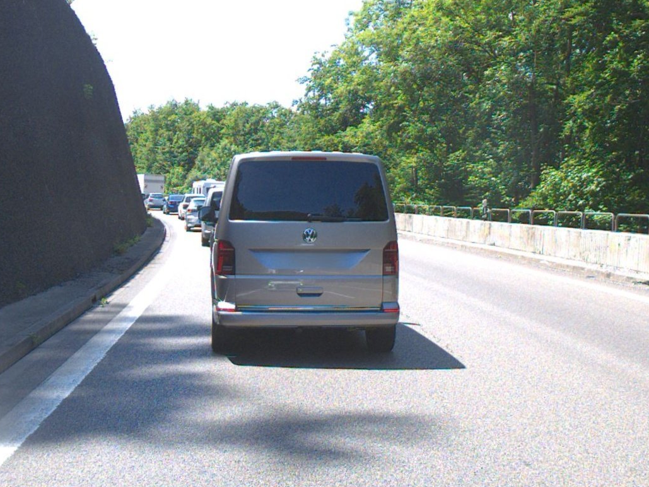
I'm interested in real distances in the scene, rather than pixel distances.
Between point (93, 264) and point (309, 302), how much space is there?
38.2ft

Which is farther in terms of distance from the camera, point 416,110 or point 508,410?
point 416,110

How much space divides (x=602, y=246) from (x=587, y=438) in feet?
55.6

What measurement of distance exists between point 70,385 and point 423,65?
45.8 meters

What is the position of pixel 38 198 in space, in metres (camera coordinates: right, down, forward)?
(-4.57, -0.68, 16.09)

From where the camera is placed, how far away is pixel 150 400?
7.90 m

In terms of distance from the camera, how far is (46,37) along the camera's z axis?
71.5 ft

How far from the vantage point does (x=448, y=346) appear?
1091 centimetres

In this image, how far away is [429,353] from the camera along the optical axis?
1032cm

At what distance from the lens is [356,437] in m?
6.68

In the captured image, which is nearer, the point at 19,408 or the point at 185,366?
the point at 19,408

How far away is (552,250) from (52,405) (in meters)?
20.6

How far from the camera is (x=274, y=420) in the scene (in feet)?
23.8

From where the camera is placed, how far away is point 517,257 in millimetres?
27051

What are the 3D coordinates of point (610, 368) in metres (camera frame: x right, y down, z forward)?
(2.69, 1.11, 9.75)

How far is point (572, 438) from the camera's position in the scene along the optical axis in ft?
22.4

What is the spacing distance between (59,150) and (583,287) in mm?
10185

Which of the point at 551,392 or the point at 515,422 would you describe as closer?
the point at 515,422

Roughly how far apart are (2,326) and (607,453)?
7.04 meters

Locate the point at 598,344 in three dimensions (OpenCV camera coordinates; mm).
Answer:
(3023, 1064, 11430)

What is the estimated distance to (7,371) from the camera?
29.8 ft

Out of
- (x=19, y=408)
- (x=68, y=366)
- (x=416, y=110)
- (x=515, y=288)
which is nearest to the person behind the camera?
(x=19, y=408)

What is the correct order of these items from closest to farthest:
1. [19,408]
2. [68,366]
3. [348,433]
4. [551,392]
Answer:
[348,433]
[19,408]
[551,392]
[68,366]
